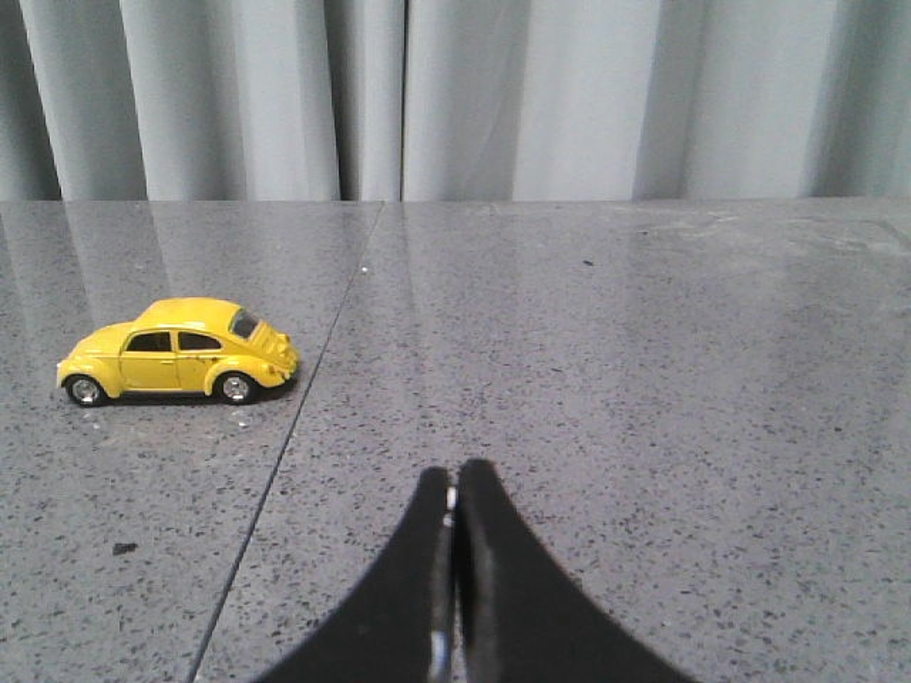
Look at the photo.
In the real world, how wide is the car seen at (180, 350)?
Maybe 0.05 meters.
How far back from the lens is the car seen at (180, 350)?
The camera is 0.32 meters from the car seen at (180, 350).
